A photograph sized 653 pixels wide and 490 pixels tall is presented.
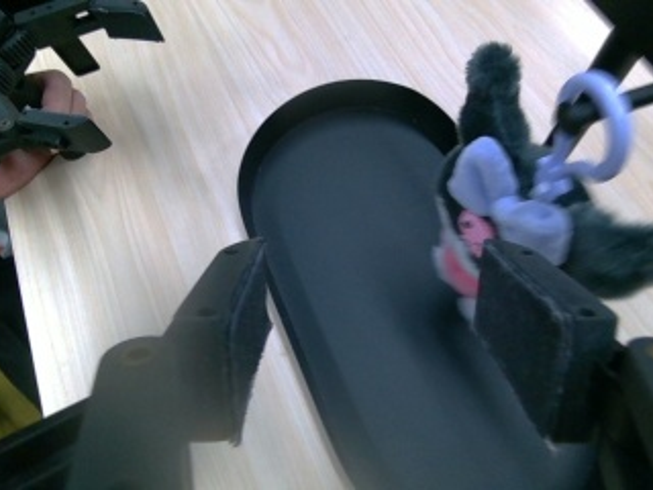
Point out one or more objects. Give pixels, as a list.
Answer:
- plush keychain (505, 219)

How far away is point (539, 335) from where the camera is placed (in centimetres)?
7.4

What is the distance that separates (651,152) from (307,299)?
0.26 m

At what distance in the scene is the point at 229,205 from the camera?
317mm

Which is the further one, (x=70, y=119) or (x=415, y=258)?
(x=415, y=258)

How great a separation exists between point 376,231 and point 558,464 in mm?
168

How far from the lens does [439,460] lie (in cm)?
24.2

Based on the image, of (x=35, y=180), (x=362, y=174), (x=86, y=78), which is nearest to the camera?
(x=362, y=174)

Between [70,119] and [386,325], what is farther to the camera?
[386,325]

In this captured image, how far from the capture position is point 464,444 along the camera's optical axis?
24.4 cm

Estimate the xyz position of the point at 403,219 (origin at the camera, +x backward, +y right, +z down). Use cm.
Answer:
(-29.8, 5.2, -1.7)

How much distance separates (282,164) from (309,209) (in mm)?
42

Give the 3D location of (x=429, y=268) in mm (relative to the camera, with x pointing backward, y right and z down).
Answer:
(-284, 66, 15)

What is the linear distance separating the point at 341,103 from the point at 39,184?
0.776 feet

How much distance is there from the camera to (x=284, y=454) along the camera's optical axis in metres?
0.25

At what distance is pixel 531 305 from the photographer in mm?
76

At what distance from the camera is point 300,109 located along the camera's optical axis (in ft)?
1.04

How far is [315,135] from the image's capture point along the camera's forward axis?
12.92 inches
